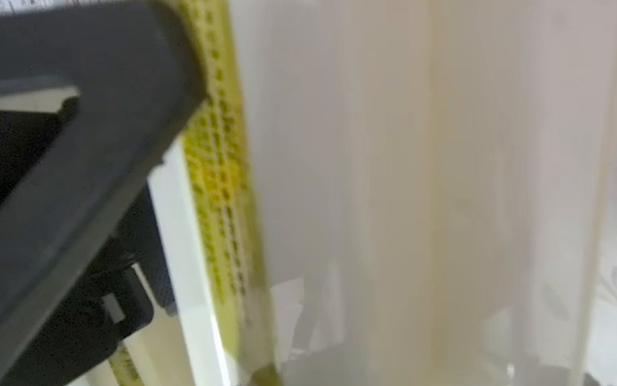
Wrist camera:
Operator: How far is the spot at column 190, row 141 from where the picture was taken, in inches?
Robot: Roughly 3.3 inches from the viewpoint.
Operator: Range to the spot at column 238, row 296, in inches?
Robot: That's 3.5 inches.
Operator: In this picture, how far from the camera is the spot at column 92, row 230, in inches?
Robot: It's 2.7 inches away.
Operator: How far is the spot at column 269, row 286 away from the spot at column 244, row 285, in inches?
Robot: The distance is about 0.3 inches.
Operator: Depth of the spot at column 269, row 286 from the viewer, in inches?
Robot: 3.2 inches or so.
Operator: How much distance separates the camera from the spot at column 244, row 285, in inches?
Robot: Depth: 3.4 inches.
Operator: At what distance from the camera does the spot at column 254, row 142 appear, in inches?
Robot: The spot at column 254, row 142 sits about 2.9 inches away.
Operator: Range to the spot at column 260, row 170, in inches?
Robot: The depth is 2.9 inches.
